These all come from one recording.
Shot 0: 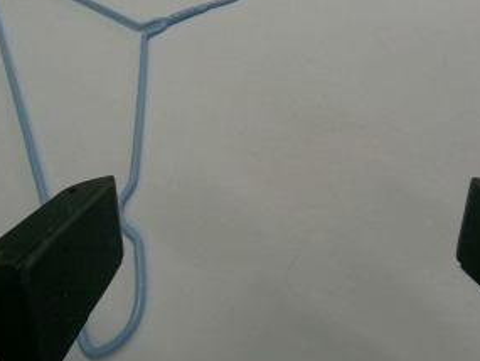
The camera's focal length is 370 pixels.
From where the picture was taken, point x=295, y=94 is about 23.2 centimeters away.
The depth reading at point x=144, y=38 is 27.6 centimeters.
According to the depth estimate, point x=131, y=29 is 28.4 centimeters from the camera.
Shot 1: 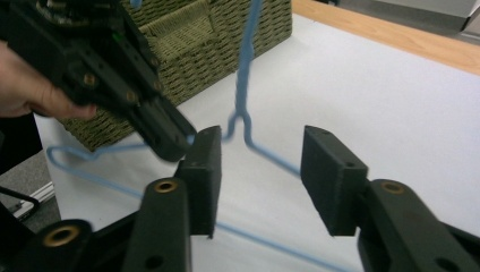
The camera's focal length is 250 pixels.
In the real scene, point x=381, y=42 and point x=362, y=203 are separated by 43.9 centimeters, point to point.
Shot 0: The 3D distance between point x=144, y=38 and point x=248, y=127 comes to 11.9 centimeters.
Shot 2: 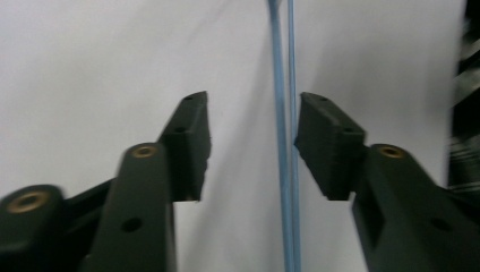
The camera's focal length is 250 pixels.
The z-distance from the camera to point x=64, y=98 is 16.8 centimeters.
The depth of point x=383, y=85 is 22.9 centimeters.
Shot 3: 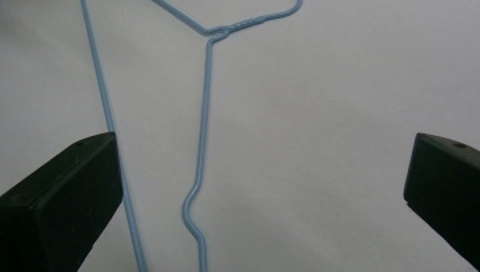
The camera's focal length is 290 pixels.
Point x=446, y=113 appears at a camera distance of 20.8 centimeters.
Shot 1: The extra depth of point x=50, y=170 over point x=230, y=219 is 8.2 centimeters.
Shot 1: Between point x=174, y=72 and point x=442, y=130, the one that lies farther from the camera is point x=174, y=72.
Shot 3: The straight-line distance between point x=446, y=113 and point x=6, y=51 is 37.9 centimeters.
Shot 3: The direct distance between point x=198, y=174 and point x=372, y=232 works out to 11.7 centimeters.
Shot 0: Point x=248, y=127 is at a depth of 22.4 centimeters.
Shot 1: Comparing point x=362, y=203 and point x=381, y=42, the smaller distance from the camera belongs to point x=362, y=203.
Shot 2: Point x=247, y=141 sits 18.3 centimeters from the camera.
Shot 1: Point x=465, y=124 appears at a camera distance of 27.0 centimeters.
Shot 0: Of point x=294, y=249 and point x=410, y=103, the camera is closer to point x=294, y=249.
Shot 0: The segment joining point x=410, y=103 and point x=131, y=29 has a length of 21.0 centimeters.
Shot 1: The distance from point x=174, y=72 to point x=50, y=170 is 21.5 centimeters.
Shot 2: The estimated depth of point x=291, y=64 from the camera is 21.7 centimeters.
